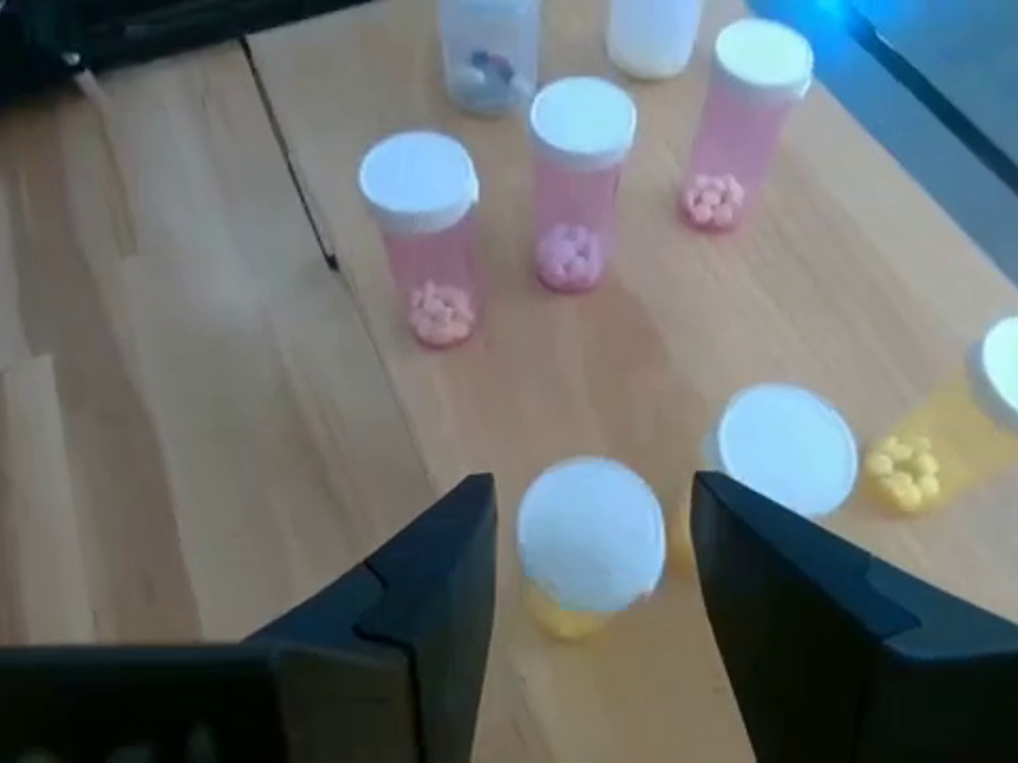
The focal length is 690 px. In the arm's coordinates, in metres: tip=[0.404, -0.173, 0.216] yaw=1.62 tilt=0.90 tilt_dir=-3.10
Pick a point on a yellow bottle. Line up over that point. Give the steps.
Yellow bottle: pixel (590, 549)
Going straight down, the gripper lands at: (597, 531)
Error right in the image ≈ -0.001 m
Error up in the image ≈ -0.003 m
Image right, in the arm's axes = (cos(yaw), sin(yaw)) = (cos(1.62), sin(1.62)) = (-0.049, 0.999)
Image up, in the arm's axes = (-sin(yaw), cos(yaw)) = (-0.999, -0.049)
Move = error right × image right + error up × image up = -0.001 × (-0.049, 0.999) + (-0.003) × (-0.999, -0.049) = (0.003, -0.001) m
New position = tip + move = (0.404, -0.173) + (0.003, -0.001) = (0.407, -0.174) m
Length of the move = √(0.003² + (-0.001)²) = 0.003 m
Already lined up (within 0.02 m)? 0.003 < 0.02, so yes
